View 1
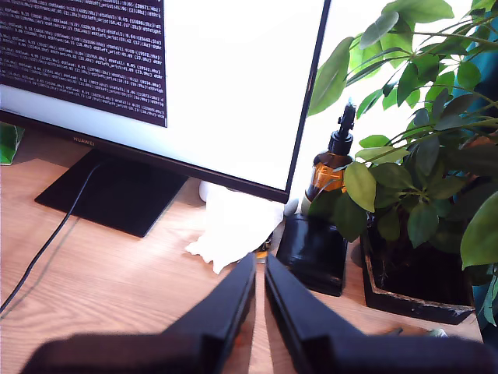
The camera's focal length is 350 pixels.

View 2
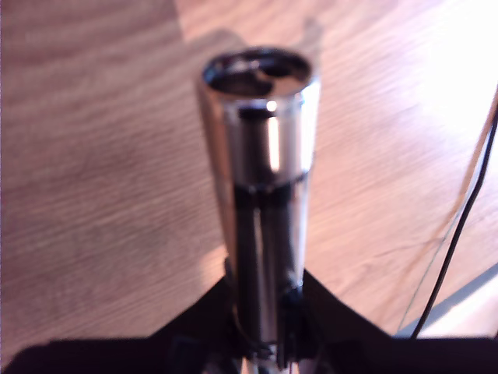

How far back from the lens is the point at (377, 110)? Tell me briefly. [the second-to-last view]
The camera is 499 millimetres from the point at (377, 110).
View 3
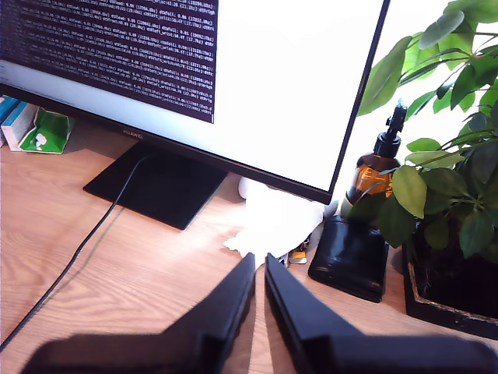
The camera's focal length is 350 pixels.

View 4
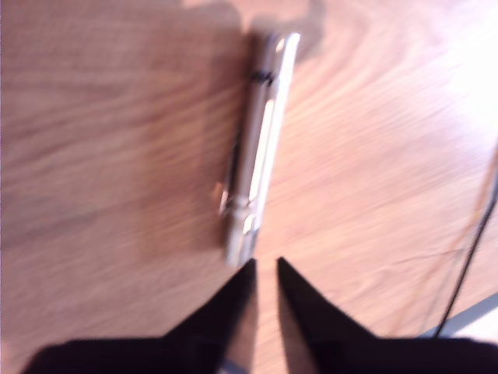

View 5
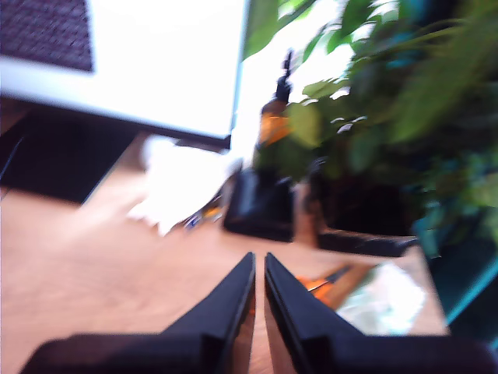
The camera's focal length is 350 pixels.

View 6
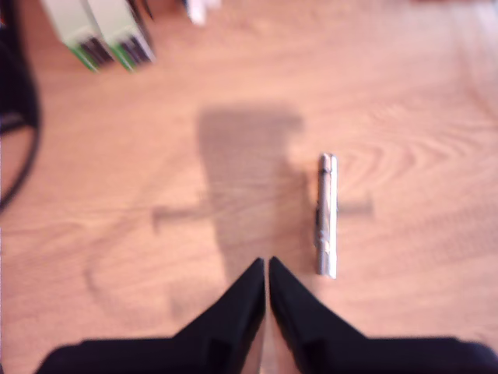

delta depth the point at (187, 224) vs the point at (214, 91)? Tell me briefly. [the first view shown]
The point at (187, 224) sits 161 millimetres further back.
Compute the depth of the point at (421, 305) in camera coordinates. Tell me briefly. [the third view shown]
Maybe 410 millimetres.
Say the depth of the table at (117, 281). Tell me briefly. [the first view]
About 447 millimetres.
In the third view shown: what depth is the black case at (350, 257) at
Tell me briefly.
466 millimetres from the camera.
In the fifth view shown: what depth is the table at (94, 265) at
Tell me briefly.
The camera is 406 millimetres from the table at (94, 265).
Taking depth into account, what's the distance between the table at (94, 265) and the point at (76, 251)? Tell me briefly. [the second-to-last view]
My estimate is 33 millimetres.
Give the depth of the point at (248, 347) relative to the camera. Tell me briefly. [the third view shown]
About 109 millimetres from the camera.
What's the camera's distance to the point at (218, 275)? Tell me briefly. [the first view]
The point at (218, 275) sits about 466 millimetres away.
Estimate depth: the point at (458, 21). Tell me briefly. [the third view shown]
The point at (458, 21) sits about 266 millimetres away.
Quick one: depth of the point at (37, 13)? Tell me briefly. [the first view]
Depth: 386 millimetres.
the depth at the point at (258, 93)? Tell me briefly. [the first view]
Roughly 357 millimetres.
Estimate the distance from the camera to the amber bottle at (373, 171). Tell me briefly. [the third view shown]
Looks like 466 millimetres.
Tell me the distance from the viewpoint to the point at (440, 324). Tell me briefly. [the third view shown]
Estimated at 424 millimetres.
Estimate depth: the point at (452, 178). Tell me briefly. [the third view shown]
It's about 326 millimetres away.
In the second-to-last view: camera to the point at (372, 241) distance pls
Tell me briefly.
That's 434 millimetres.
